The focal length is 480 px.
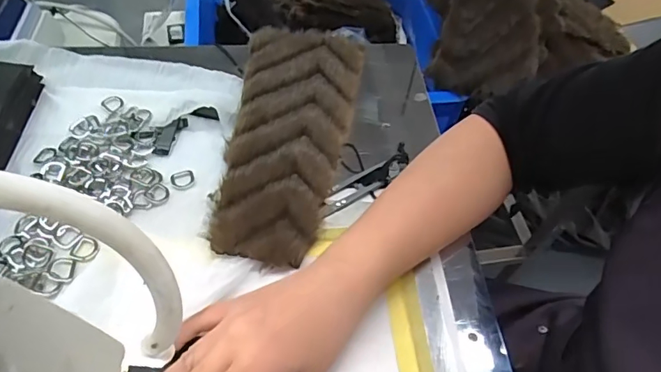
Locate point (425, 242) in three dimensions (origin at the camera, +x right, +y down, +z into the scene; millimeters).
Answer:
(70, 41, 349)

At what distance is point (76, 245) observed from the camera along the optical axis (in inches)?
14.21

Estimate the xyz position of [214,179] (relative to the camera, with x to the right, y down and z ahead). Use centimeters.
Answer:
(-9.8, -0.5, 40.5)

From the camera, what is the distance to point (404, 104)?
48.0 centimetres

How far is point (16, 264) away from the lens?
0.349 m

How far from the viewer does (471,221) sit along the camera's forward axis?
1.205ft

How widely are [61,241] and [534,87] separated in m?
0.381

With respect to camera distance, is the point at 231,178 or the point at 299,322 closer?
the point at 299,322

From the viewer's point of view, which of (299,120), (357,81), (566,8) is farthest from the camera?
(566,8)

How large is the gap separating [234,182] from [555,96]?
0.252 metres

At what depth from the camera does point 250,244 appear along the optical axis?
0.359 metres

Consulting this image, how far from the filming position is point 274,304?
298mm

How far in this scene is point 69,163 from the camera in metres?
0.402

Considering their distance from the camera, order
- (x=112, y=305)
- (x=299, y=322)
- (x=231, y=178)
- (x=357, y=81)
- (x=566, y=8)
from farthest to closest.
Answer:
1. (x=566, y=8)
2. (x=357, y=81)
3. (x=231, y=178)
4. (x=112, y=305)
5. (x=299, y=322)

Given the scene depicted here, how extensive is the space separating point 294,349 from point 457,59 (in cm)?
43.5

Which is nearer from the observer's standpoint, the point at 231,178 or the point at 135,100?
the point at 231,178

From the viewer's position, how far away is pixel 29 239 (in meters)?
0.361

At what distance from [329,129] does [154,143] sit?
0.156 meters

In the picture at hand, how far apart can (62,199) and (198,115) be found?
0.338m

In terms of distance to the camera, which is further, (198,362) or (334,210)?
(334,210)

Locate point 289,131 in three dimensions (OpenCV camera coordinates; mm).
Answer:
(-37, -49, 426)

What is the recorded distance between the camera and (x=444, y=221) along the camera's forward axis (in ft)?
1.156

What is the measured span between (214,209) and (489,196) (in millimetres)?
213
